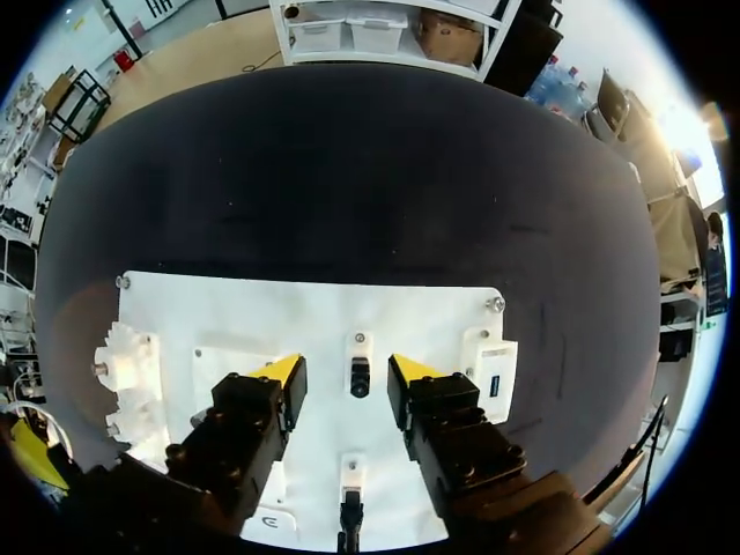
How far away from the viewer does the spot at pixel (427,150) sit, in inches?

around 6.3 in

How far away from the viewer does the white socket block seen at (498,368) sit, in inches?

around 4.3 in

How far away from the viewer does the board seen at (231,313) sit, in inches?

around 5.2 in

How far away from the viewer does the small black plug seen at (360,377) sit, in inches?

around 4.0 in

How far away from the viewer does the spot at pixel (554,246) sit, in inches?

around 5.8 in

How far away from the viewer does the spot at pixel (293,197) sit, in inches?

around 6.0 in

